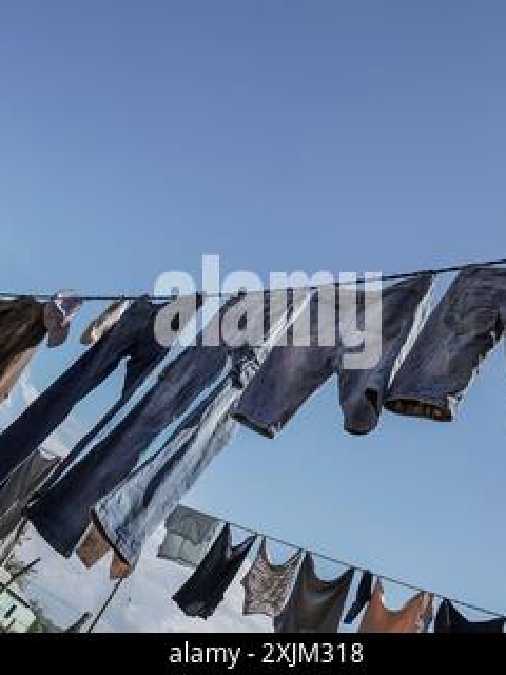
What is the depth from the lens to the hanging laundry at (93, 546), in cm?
507.8
